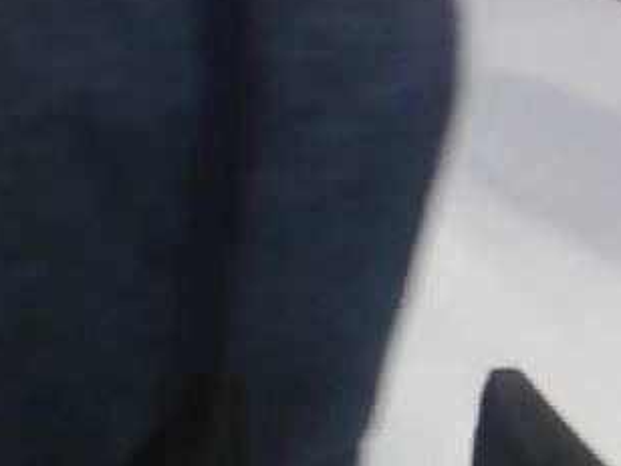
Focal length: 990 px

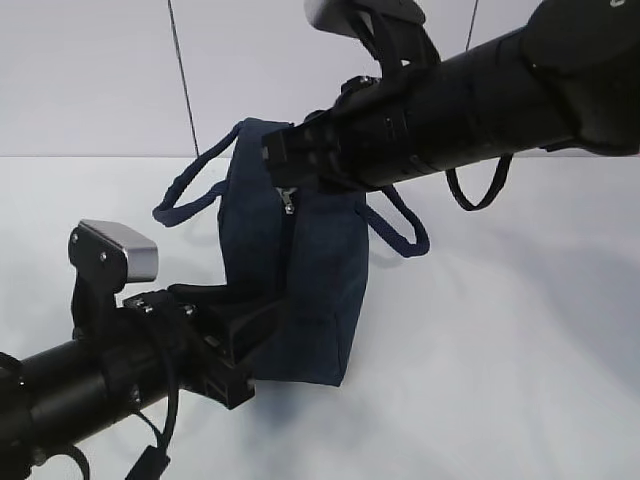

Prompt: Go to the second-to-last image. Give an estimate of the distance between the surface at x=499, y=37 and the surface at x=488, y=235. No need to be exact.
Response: 8 in.

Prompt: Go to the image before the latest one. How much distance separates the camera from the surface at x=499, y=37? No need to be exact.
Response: 21 in.

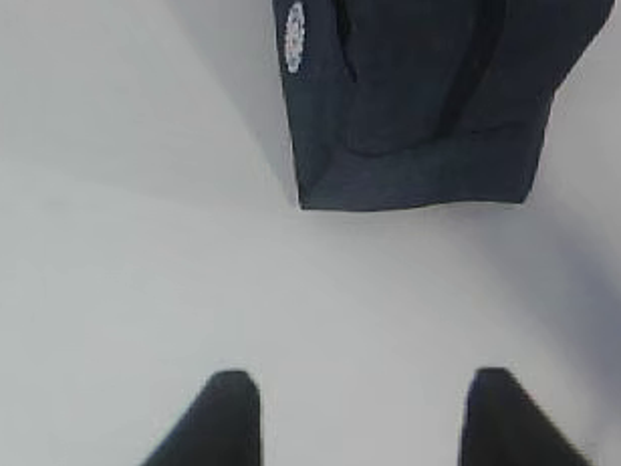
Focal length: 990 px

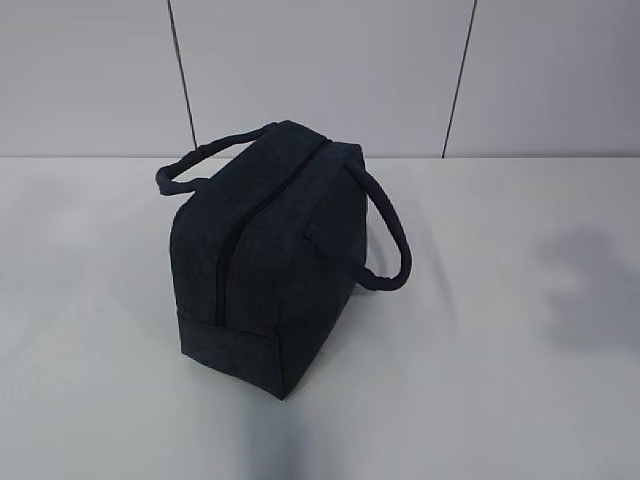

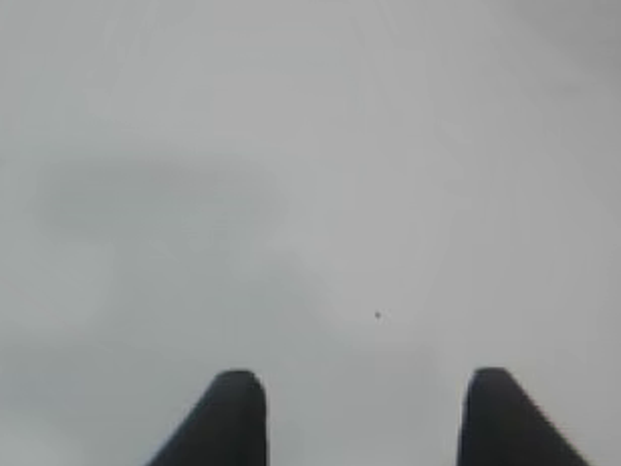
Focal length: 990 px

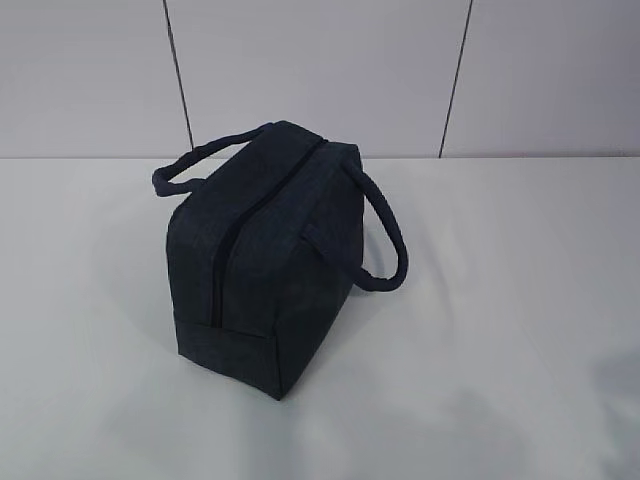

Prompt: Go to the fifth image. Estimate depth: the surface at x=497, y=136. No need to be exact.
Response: 17 in.

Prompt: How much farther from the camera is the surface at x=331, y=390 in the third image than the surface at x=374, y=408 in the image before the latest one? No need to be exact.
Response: 4 in.

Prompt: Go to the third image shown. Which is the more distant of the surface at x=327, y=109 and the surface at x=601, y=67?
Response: The surface at x=601, y=67.

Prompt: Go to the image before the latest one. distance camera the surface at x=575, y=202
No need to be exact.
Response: 16 in.

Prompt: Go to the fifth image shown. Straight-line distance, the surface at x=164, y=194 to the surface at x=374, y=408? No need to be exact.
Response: 5 in.

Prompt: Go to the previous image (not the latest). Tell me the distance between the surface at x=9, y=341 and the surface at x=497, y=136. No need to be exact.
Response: 9 in.

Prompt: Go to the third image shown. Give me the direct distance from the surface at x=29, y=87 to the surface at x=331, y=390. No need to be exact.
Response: 9 in.

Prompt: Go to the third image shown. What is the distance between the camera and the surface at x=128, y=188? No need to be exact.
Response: 19 in.

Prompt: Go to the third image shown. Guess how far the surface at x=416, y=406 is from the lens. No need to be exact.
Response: 18 in.

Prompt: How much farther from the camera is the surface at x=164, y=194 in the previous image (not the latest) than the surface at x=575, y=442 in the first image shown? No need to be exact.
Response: 13 in.

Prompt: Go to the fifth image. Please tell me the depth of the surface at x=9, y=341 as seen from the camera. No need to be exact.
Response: 15 in.

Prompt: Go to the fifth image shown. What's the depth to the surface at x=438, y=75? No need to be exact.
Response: 18 in.

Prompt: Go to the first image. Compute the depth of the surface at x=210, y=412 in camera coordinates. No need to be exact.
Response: 4 in.

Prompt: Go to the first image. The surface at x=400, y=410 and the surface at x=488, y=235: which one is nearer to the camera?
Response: The surface at x=400, y=410.

